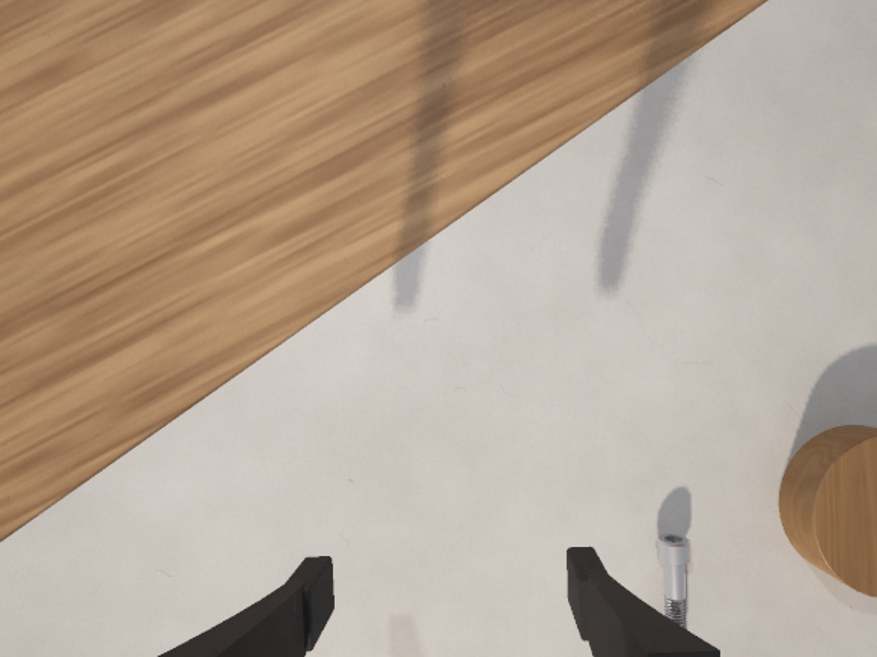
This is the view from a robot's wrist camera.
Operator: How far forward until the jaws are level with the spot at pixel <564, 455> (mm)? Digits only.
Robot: 57
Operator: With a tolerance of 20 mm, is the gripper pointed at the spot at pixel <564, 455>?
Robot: No
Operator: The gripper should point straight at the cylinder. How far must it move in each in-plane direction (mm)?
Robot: right: 151, up: 5
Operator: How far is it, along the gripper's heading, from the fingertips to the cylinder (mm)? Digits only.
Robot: 41
